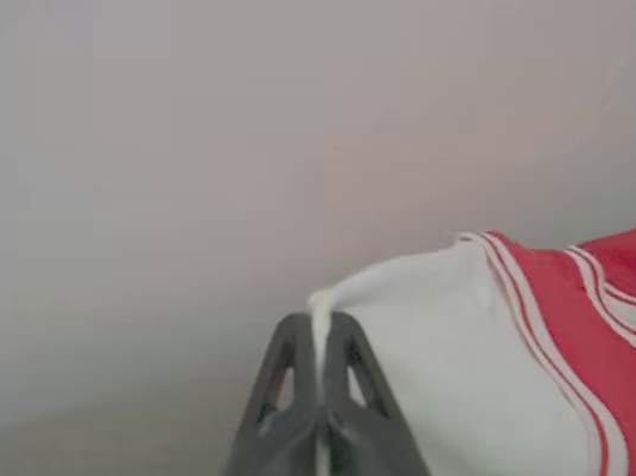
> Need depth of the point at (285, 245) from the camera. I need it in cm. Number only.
45.2
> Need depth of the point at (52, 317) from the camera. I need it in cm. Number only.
45.3
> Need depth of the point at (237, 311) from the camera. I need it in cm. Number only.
48.2
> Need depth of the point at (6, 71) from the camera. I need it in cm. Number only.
33.9
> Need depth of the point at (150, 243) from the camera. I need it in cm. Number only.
42.8
